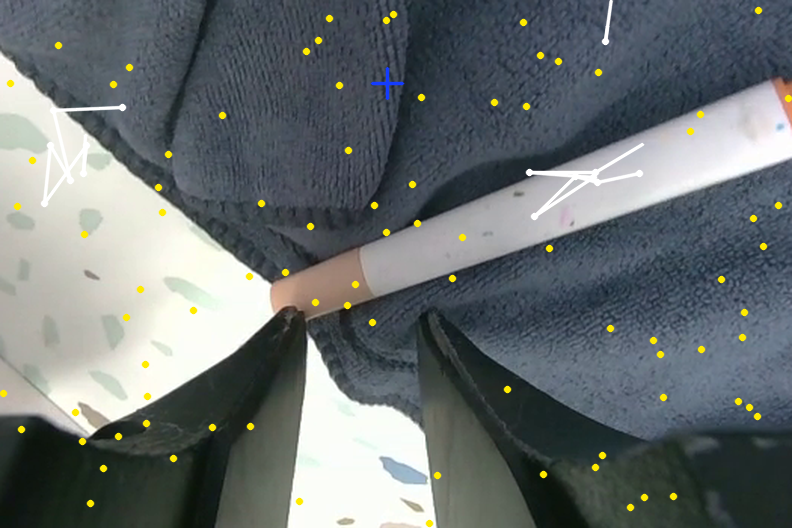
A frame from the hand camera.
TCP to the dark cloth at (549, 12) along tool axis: 1.6 centimeters
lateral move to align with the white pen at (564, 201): right 4.2 centimeters
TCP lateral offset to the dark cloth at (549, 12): right 3.4 centimeters
